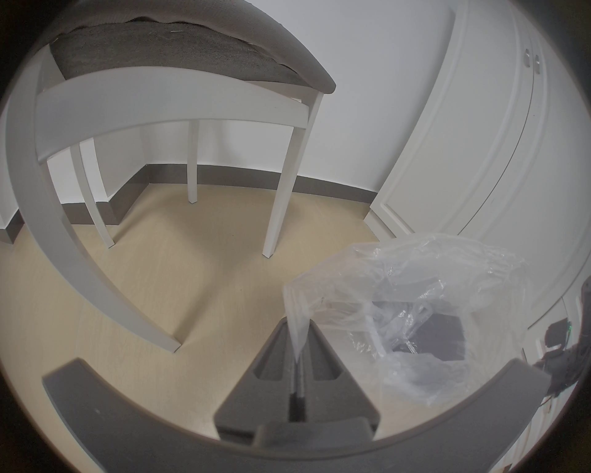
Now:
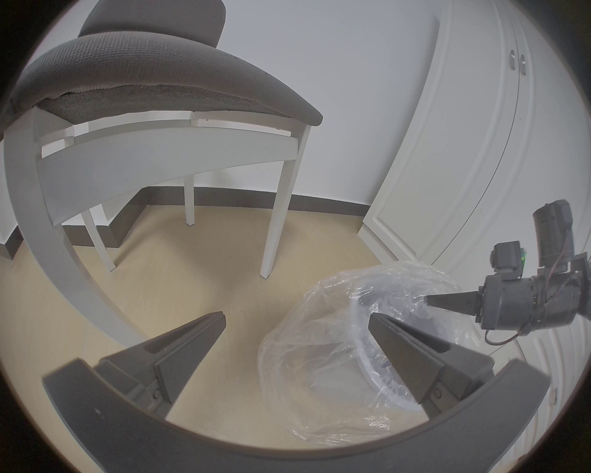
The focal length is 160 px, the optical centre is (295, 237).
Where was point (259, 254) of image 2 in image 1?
[263, 233]
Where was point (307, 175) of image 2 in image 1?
[315, 156]
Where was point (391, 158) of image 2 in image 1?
[401, 145]
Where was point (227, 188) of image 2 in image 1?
[231, 167]
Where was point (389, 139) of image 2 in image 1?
[401, 125]
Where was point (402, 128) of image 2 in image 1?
[414, 114]
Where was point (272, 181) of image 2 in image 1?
[277, 162]
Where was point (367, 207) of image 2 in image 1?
[374, 194]
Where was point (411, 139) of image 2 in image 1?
[423, 125]
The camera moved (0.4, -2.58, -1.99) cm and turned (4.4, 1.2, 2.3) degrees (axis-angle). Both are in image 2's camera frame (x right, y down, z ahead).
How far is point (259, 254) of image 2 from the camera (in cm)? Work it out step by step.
In image 1: (263, 233)
Lens distortion: small
Corrected for the turn = (263, 233) rotated by (-4.4, -1.2, -2.3) degrees = (260, 247)
Disparity in y = 247 - 254 = -7 px, too small to triangulate
Depth by eye ≈ 55.0 cm
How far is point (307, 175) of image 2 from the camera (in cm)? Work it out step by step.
In image 1: (315, 156)
Lens distortion: small
Corrected for the turn = (315, 156) rotated by (-4.4, -1.2, -2.3) degrees = (308, 170)
Disparity in y = 170 - 175 = -5 px, too small to triangulate
Depth by eye ≈ 75.6 cm
